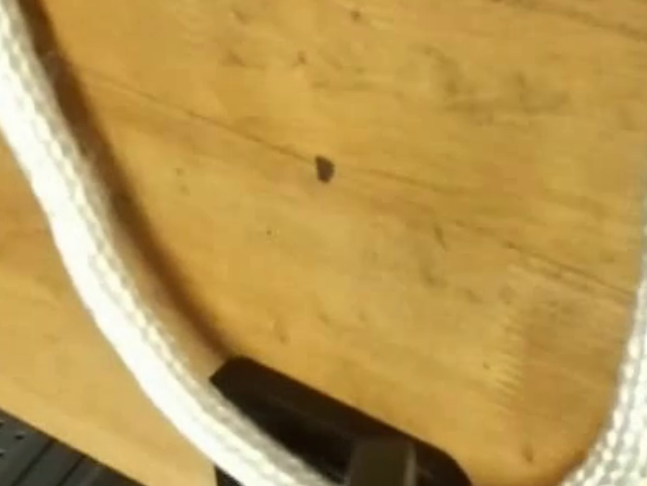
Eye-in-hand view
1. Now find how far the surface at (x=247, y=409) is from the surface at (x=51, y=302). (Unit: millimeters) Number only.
77
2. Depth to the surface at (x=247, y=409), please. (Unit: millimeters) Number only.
311
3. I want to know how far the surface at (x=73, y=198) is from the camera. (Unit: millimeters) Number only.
298
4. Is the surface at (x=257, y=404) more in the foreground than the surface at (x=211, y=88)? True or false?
false
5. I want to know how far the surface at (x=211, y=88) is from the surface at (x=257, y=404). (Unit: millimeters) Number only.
85
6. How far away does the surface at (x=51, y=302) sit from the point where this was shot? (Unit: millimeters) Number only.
357
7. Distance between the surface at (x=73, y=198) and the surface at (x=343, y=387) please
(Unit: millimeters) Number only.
78
